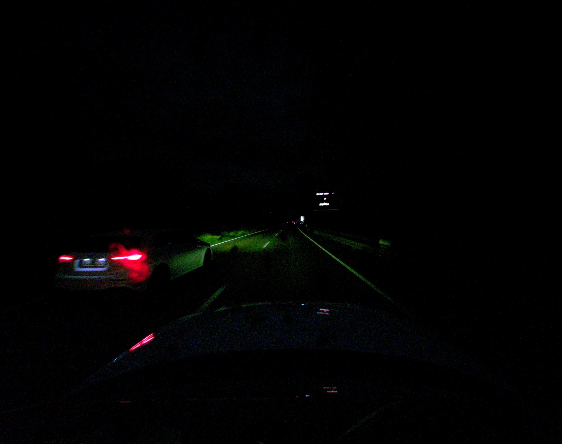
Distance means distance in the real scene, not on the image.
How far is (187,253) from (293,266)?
3.35 metres

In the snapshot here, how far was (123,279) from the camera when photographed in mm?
3482

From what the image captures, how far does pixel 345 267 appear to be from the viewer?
7.00 metres

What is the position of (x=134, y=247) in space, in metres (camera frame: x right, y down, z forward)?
(-2.71, 0.47, 3.78)

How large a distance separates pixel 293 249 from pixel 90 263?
9.21m

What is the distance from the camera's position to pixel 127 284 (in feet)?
11.6

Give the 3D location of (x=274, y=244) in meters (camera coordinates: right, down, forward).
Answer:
(-0.71, 1.63, 14.68)

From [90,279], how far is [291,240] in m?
15.2

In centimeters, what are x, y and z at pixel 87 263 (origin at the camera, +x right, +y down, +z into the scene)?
(-294, 62, 312)

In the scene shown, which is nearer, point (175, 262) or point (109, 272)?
point (109, 272)

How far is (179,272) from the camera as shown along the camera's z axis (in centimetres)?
542

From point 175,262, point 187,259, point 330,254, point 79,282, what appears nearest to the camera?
point 79,282

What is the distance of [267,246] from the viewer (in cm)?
1311

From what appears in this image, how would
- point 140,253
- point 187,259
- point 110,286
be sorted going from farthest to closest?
point 187,259, point 140,253, point 110,286

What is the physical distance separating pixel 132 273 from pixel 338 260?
6.51 metres

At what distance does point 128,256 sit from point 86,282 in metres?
0.75

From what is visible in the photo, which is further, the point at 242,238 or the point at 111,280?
the point at 242,238

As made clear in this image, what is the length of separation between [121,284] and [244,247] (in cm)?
958

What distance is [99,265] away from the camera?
10.5 ft

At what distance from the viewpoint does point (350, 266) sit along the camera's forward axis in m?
7.18

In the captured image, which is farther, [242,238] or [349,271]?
[242,238]

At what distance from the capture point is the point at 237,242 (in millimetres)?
15921

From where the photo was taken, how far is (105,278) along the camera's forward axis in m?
3.21
